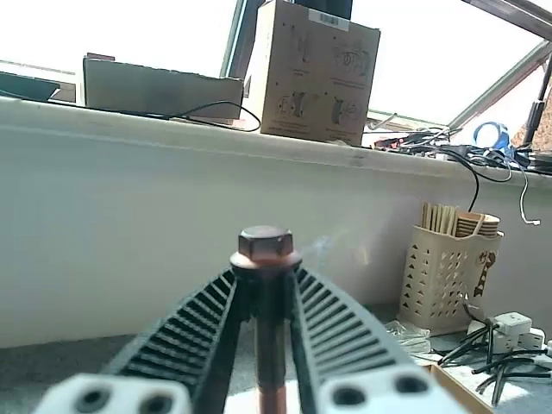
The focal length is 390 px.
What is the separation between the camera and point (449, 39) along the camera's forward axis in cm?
129.0

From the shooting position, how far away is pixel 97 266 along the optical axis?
44.7cm

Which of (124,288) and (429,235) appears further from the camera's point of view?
(429,235)

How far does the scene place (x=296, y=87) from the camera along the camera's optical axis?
1.842 feet

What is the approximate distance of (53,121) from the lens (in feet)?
1.22

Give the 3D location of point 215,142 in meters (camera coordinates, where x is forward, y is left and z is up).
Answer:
(0.457, 0.072, 0.076)

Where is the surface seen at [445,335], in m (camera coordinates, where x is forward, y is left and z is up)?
(0.593, -0.258, -0.195)

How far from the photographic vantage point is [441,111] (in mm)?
1422

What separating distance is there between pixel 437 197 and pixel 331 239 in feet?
0.78

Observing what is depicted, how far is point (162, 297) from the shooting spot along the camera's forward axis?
49.3 cm

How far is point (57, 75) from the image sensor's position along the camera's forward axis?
882 mm

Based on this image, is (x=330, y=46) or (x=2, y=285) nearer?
(x=2, y=285)

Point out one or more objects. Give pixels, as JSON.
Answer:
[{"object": "copper bolt", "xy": [265, 251]}]

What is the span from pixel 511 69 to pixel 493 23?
0.695 feet

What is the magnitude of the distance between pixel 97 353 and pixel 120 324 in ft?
0.15

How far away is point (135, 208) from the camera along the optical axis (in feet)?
1.49

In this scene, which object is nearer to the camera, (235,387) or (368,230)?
(235,387)

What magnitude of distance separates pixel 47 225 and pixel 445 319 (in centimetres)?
55.6
